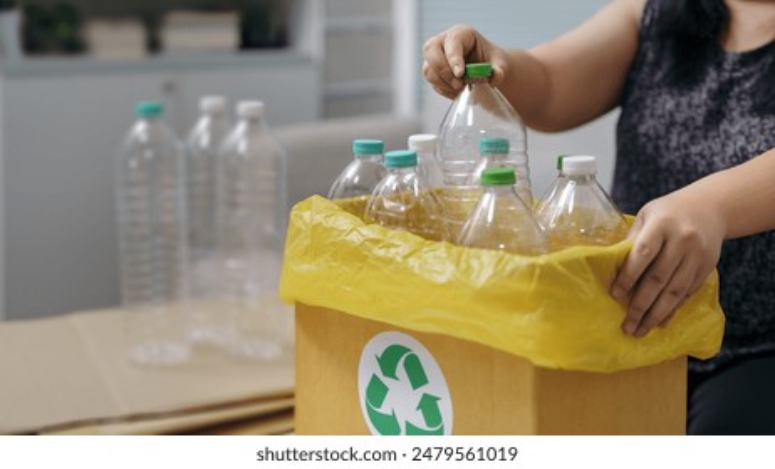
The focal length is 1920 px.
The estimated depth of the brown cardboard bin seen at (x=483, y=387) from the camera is 1.84 meters.
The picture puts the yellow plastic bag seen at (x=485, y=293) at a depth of 1.81 meters.
